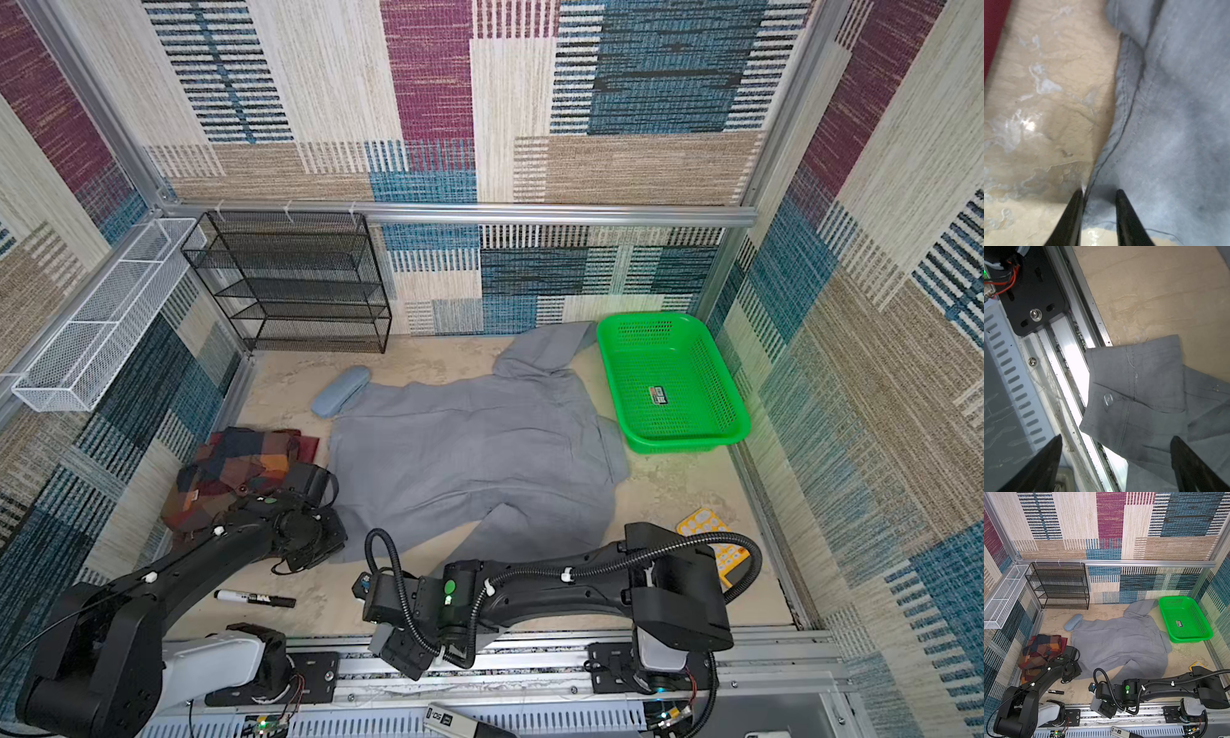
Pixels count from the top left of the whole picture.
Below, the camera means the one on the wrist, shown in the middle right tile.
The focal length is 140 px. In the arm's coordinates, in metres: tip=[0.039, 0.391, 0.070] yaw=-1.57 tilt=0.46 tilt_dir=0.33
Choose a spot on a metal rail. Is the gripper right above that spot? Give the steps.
Metal rail: pixel (1070, 365)
Spot straight below the gripper: (1123, 413)
Offset right in the picture ≈ -0.061 m
Offset up in the picture ≈ 0.050 m
Picture right, in the arm's axes = (cos(yaw), sin(yaw)) = (cos(-1.57), sin(-1.57)) = (0.001, -1.000)
Picture up, in the arm's axes = (-sin(yaw), cos(yaw)) = (1.000, 0.001)
Move = offset right × picture right + offset up × picture up = -0.061 × (0.001, -1.000) + 0.050 × (1.000, 0.001) = (0.050, 0.061) m
Target = tip + move = (0.039, 0.391) + (0.050, 0.061) = (0.089, 0.452) m
Distance to move = √(0.050² + 0.061²) = 0.079 m
Lined up (within 0.02 m)? 0.079 ≥ 0.02, so no
